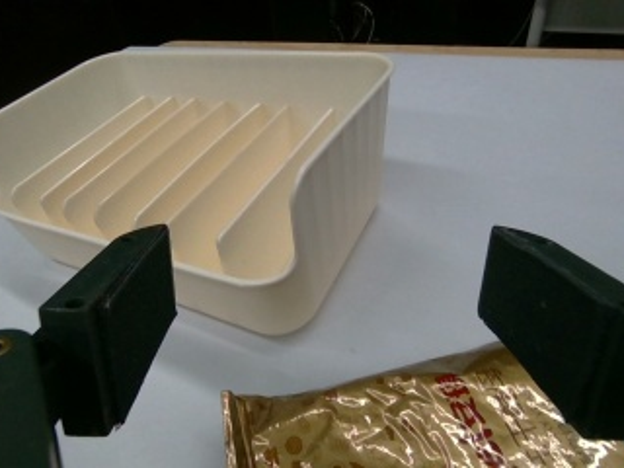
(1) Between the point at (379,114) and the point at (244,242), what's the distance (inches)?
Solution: Roughly 3.8 in in a straight line.
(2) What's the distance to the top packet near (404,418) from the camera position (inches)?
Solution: The depth is 6.1 in.
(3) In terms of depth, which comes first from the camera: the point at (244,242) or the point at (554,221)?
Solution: Closer: the point at (244,242)
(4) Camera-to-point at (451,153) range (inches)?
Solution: 12.3 in.
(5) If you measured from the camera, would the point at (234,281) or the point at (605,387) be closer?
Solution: Going with the point at (605,387).
